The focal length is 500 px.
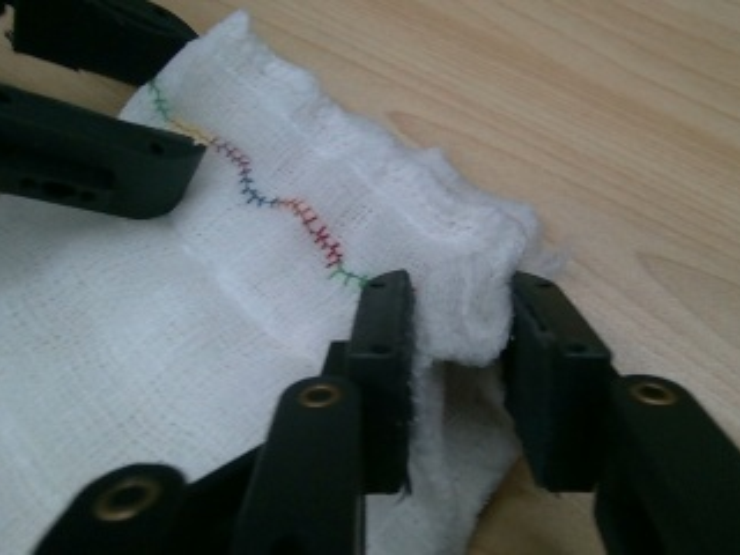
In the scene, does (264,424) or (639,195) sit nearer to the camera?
(264,424)

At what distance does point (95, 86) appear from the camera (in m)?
0.163

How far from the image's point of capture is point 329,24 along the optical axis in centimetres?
16.1

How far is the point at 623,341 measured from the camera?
0.354ft

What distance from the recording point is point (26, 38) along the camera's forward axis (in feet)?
0.451

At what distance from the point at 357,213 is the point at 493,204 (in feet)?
0.095

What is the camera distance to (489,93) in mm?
141

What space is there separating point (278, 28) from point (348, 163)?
0.268ft

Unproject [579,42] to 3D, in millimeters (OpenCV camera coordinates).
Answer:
(62, -70, 144)

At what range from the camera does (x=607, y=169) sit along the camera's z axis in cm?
12.6

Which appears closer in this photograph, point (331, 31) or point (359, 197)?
point (359, 197)

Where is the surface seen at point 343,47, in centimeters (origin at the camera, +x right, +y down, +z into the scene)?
(-0.8, -7.1, 15.6)

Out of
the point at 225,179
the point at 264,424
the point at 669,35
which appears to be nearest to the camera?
the point at 264,424

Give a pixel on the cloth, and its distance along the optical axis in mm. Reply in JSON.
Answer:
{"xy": [98, 336], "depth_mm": 98}

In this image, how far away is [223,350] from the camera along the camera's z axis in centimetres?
9.4

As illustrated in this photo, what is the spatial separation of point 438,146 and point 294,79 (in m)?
0.040

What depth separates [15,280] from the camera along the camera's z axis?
104 millimetres
